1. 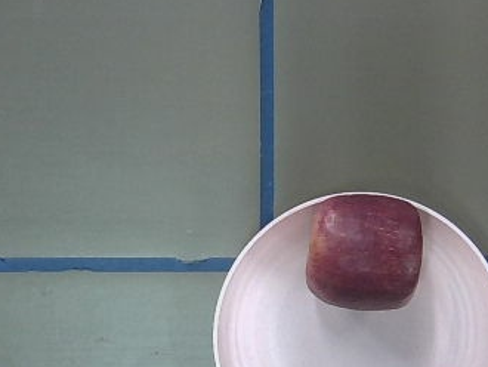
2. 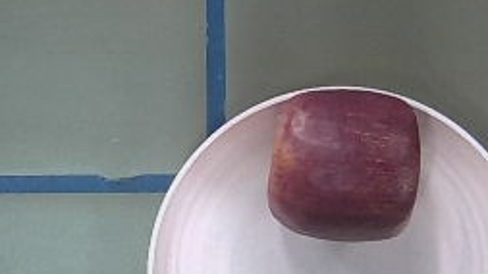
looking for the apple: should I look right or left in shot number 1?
right
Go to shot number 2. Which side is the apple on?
right
